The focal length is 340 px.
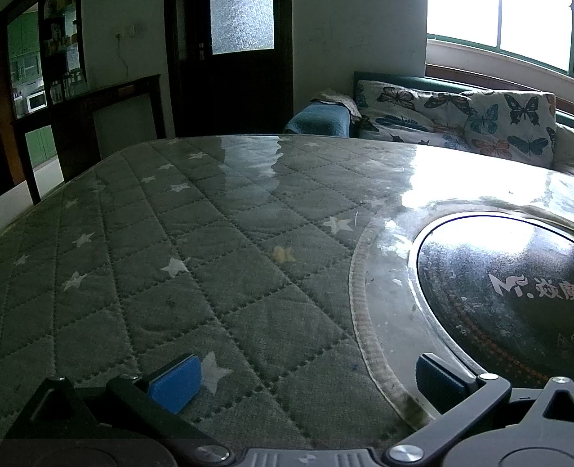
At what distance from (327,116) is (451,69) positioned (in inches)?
51.50

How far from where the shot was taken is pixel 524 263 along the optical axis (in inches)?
8.41

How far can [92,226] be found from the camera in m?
0.32

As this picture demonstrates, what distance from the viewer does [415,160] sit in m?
0.45

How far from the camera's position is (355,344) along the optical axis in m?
0.17

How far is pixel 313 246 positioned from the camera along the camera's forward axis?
10.18 inches

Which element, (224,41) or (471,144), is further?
(224,41)

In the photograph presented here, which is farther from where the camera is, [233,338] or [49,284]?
[49,284]

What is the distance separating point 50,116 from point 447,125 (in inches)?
95.90

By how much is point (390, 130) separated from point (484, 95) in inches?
23.63

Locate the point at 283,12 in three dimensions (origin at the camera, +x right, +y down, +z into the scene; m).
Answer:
(-0.047, -1.408, 1.797)

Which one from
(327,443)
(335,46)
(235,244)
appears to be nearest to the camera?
(327,443)

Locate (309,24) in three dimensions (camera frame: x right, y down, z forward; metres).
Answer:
(0.114, -1.289, 1.767)

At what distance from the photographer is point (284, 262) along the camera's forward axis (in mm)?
241

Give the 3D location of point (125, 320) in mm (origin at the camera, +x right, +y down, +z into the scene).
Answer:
(-105, 53, 194)

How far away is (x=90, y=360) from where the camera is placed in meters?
0.16

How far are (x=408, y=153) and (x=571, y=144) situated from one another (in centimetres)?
174.9

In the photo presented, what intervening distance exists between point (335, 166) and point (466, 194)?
0.538ft

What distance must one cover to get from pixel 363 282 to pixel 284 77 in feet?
6.82

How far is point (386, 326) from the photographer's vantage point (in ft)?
0.59

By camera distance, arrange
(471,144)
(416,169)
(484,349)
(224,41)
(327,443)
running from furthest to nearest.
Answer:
(224,41) > (471,144) > (416,169) > (484,349) > (327,443)

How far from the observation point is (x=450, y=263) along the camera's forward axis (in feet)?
0.77

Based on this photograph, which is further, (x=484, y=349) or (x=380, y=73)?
(x=380, y=73)
